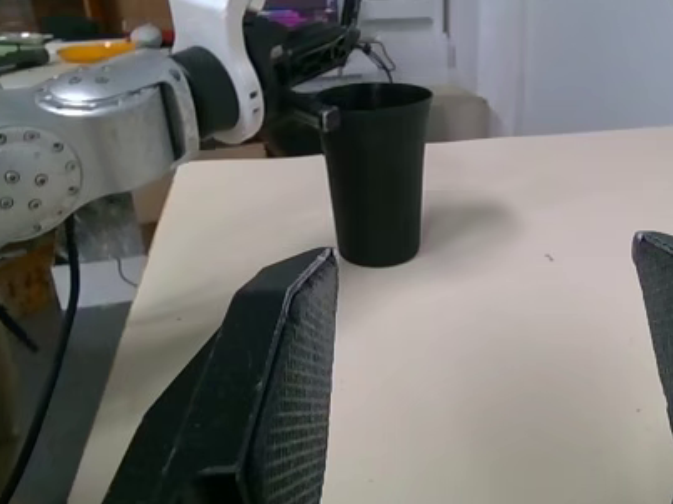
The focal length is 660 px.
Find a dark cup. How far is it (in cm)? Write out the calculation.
Pixel: (376, 172)
Opposite edges: (328, 174), (423, 174)
Span in the image = 423 - 328 = 95 px
True span ~ 6.6 cm
Depth = focal length * true span / span in the image = 660 * 6.6 / 95 = 45.9 cm
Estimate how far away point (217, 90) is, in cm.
34.1
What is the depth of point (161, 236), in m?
0.513
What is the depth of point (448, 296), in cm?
42.1
